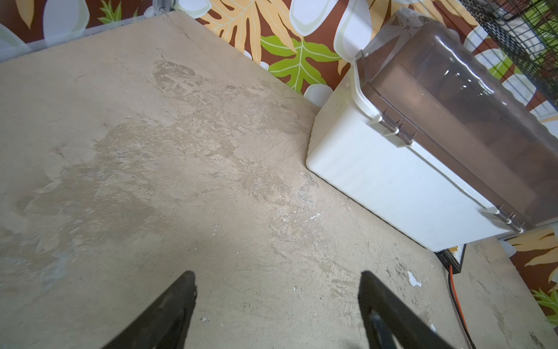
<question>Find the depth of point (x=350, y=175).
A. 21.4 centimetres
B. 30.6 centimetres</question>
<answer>B.</answer>
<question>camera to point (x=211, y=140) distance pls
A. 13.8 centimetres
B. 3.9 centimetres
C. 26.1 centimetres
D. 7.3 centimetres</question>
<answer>C.</answer>
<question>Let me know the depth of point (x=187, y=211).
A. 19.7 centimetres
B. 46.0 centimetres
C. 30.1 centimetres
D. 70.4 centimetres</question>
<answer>A.</answer>
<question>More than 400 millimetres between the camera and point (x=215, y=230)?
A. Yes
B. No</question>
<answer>B.</answer>
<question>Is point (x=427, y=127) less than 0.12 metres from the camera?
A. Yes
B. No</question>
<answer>B.</answer>
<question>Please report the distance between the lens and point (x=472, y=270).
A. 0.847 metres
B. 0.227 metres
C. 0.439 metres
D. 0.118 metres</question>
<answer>C.</answer>
